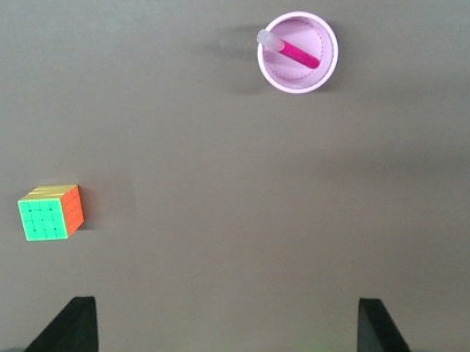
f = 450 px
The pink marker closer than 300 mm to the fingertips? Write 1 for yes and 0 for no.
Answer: 0
